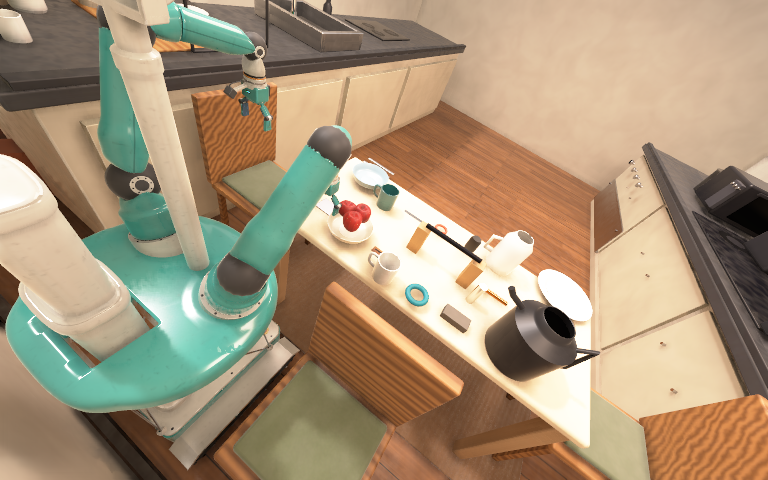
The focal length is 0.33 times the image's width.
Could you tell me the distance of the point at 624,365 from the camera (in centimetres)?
171.3

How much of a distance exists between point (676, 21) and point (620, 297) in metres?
3.478

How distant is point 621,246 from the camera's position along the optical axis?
2.555 meters

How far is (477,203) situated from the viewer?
3.013 metres

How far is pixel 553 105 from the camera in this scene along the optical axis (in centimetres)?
414.0

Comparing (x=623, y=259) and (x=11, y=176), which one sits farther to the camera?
(x=623, y=259)

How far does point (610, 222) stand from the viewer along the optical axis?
118.48 inches

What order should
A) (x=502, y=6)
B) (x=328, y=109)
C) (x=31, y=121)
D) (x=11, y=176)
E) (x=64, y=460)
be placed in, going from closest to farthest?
(x=11, y=176) < (x=64, y=460) < (x=31, y=121) < (x=328, y=109) < (x=502, y=6)

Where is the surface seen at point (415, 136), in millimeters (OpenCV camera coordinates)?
(416, -1367, 3645)

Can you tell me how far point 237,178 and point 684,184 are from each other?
3849 mm

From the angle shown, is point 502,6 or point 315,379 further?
point 502,6

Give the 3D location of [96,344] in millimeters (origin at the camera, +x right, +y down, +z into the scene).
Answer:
(-589, 214, 565)

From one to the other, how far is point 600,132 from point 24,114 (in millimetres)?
5493

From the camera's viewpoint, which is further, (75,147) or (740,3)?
(740,3)

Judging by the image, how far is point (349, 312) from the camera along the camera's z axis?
71.8 centimetres

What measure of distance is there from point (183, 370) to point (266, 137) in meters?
1.284

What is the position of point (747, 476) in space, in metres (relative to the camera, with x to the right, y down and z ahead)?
(1.148, 0.747, 0.871)

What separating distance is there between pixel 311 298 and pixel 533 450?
1307 millimetres

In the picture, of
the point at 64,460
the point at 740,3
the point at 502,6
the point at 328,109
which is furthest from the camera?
the point at 502,6

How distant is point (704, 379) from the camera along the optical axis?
4.201 feet

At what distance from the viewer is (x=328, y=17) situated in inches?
86.17

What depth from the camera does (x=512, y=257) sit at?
43.94 inches

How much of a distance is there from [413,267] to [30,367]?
0.991 metres
